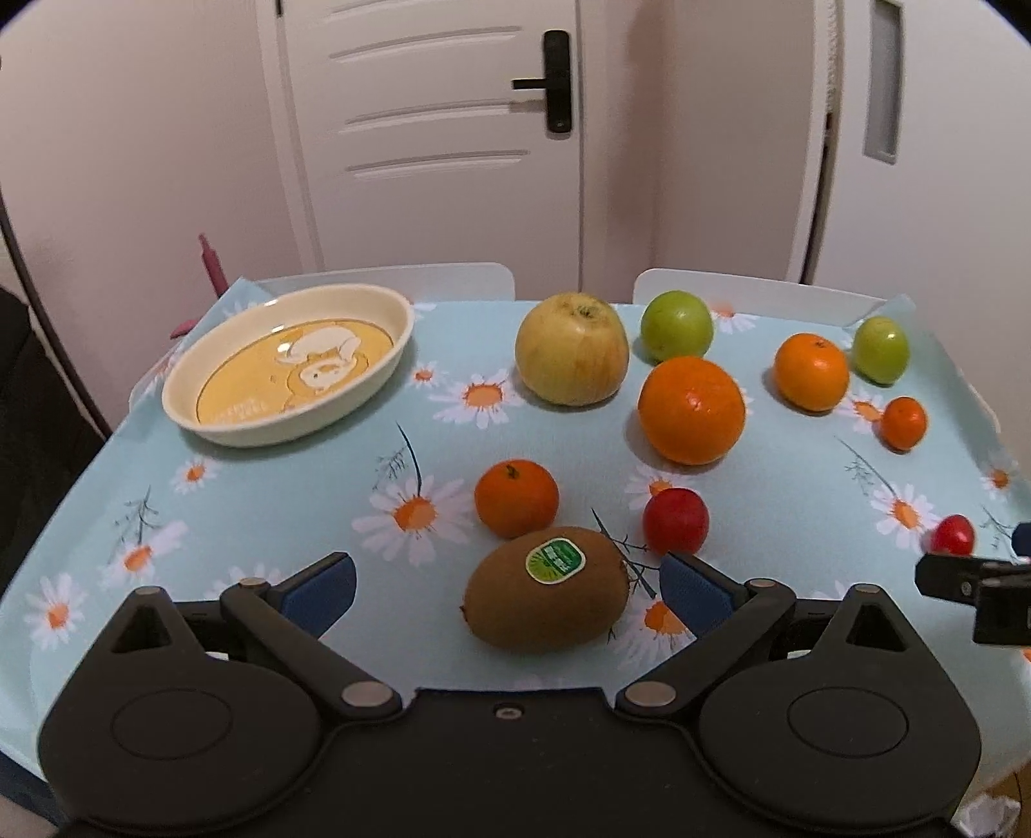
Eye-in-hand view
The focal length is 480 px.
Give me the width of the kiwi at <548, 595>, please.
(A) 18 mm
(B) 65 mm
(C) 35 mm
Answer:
B
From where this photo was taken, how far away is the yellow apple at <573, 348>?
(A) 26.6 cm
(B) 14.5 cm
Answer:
A
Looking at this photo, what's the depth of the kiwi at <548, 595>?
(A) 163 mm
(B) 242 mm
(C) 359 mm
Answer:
A
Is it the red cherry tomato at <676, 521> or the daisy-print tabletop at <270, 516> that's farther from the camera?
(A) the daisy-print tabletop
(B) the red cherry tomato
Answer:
A
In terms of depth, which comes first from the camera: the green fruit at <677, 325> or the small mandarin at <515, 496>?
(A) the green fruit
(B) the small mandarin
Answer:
B
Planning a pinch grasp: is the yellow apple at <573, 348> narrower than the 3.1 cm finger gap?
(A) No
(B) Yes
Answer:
A
